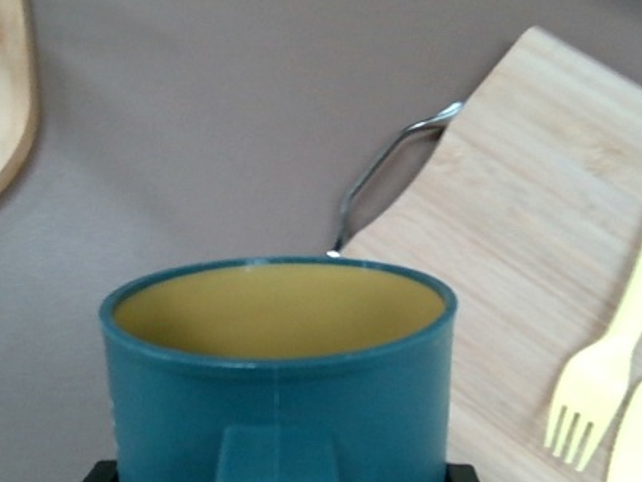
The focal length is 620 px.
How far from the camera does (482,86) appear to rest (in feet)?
1.059

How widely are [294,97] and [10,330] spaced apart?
186 millimetres

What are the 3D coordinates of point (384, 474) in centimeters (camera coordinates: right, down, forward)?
(1.2, 4.3, 11.2)

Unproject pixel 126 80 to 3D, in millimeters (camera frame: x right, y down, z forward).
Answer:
(-108, -89, 345)

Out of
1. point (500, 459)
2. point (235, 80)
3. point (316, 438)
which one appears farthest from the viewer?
point (235, 80)

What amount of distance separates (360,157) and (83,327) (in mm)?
161

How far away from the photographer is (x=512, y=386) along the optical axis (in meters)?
0.258

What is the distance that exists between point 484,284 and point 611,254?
0.062 metres

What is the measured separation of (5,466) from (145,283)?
6.77 inches

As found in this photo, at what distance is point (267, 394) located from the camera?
10.0 cm

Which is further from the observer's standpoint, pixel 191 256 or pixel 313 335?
pixel 191 256

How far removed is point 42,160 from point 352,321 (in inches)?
9.16

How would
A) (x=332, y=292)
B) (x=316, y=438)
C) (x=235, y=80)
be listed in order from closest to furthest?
(x=316, y=438) < (x=332, y=292) < (x=235, y=80)

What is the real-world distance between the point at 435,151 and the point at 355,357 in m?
0.218

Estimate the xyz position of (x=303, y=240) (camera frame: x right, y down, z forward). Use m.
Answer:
(-0.008, 0.000, 0.304)

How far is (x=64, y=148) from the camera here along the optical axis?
32.6cm

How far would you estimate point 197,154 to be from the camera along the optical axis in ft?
1.066

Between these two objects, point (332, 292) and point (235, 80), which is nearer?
point (332, 292)

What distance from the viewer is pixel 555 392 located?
0.254 m

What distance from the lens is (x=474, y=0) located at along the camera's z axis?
0.369m

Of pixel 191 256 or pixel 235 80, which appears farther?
pixel 235 80

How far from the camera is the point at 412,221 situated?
290 mm

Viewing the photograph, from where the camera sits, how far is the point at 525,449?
24.7 centimetres
